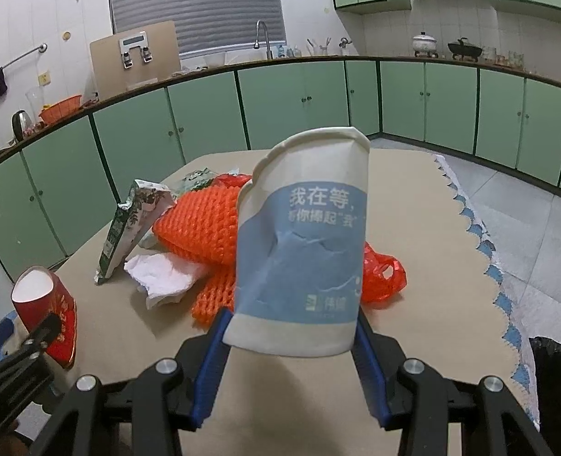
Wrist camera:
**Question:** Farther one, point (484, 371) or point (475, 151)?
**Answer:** point (475, 151)

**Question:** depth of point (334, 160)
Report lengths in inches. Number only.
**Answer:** 3.5

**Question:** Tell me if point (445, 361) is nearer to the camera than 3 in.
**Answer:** Nope

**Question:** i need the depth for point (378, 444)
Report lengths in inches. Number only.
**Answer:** 4.6

